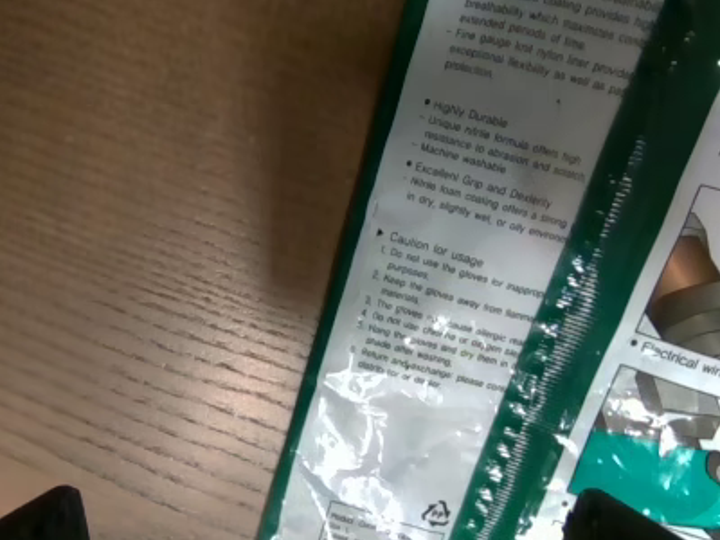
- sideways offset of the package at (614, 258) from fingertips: 7 centimetres to the right
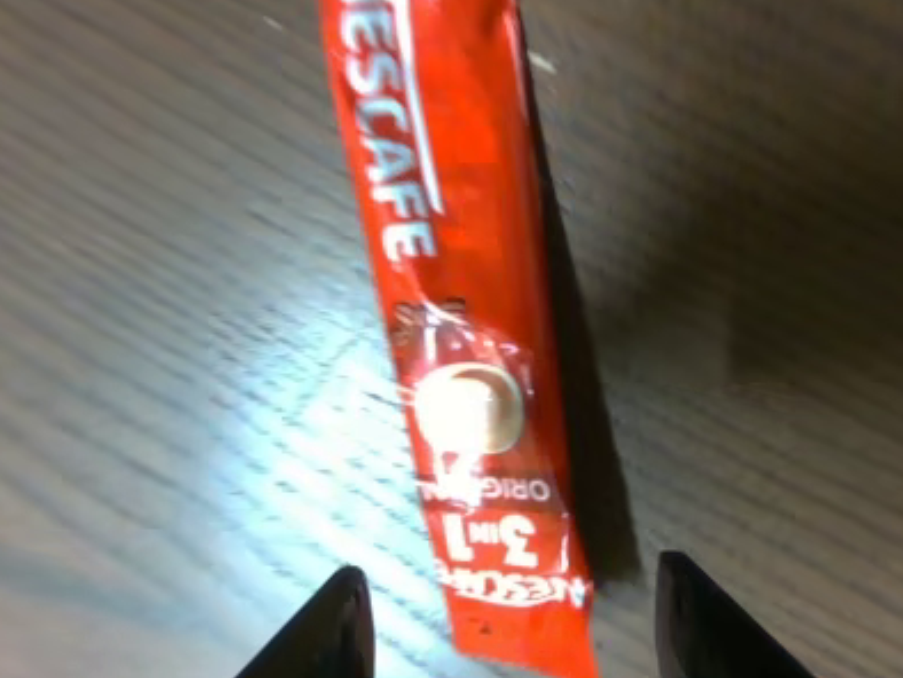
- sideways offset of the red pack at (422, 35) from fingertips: 1 centimetre to the left
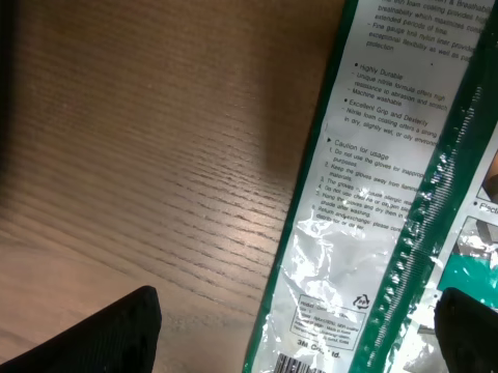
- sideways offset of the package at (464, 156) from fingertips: 7 centimetres to the right
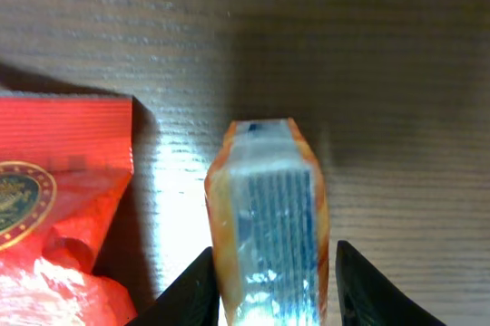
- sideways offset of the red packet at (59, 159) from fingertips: 7 centimetres to the left
